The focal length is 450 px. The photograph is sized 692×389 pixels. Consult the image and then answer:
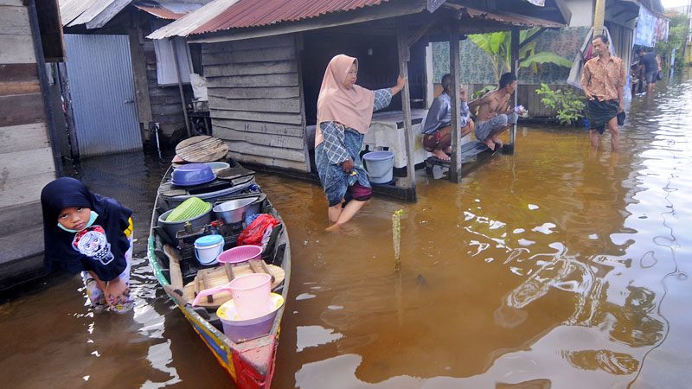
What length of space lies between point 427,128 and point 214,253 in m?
4.73

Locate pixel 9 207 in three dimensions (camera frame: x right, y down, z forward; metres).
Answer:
(-3.25, 0.13, 4.38)

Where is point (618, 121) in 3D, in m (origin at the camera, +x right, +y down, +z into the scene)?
(4.88, -1.31, 8.10)

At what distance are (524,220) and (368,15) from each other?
316cm

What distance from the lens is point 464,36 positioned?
33.8ft

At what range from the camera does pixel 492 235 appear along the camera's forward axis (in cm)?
524

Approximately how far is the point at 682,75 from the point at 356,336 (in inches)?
1222

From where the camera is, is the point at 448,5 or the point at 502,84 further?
the point at 502,84

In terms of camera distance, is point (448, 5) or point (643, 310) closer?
point (643, 310)

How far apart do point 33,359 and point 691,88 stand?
2298 cm

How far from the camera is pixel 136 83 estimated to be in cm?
1120

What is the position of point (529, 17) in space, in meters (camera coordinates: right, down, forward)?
(3.47, -3.34, 8.57)

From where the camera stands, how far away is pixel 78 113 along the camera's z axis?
10.6 metres

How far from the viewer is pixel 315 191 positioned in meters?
7.63

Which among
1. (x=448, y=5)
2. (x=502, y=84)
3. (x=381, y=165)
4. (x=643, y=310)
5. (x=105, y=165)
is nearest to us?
(x=643, y=310)

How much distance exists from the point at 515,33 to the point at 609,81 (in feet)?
6.26

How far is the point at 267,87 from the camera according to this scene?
326 inches

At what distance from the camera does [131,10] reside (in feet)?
35.3

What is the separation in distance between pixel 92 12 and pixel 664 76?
95.1 feet

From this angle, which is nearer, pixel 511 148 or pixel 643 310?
pixel 643 310

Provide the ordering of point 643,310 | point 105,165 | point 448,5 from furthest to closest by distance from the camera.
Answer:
point 105,165 → point 448,5 → point 643,310

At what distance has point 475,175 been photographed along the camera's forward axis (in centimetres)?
787

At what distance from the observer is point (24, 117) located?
4406mm
